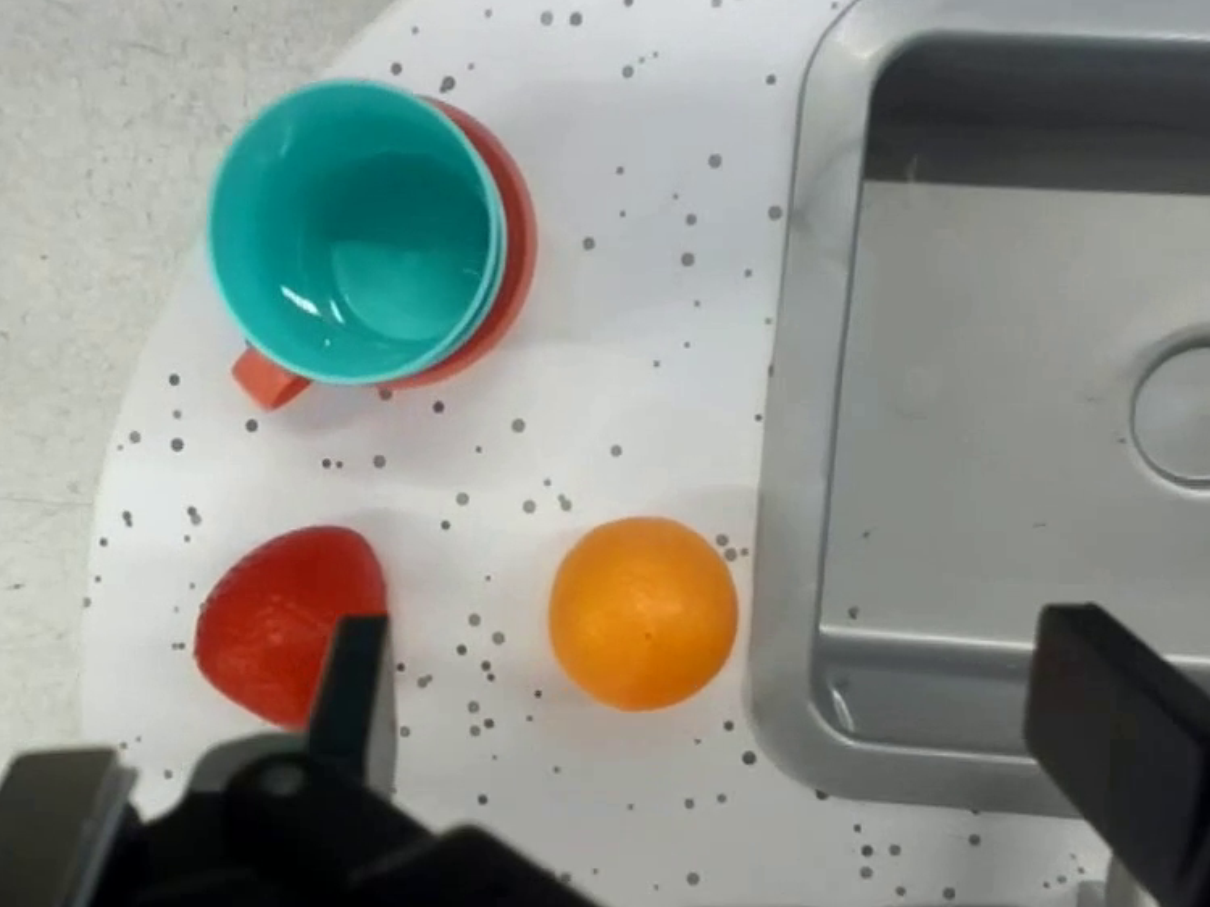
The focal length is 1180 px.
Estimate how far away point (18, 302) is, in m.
0.868
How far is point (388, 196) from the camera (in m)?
0.237
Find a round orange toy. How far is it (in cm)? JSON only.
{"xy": [641, 586], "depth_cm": 24.5}
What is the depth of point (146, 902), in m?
0.107
